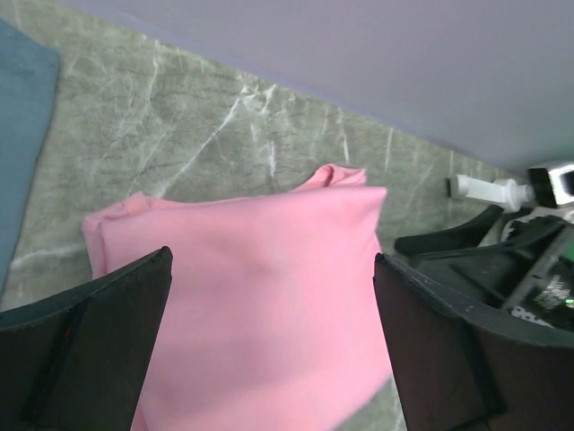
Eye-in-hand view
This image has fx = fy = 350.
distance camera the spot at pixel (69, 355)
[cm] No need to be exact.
8
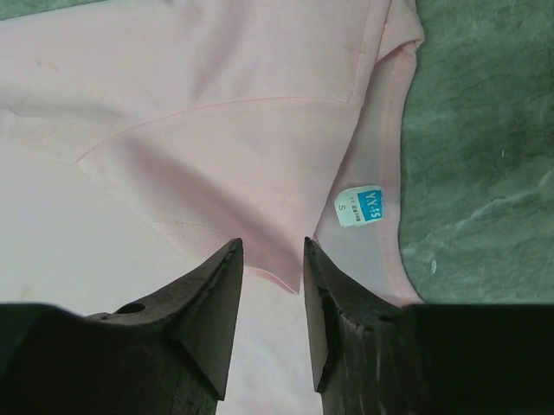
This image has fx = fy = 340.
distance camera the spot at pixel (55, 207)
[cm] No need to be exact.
24
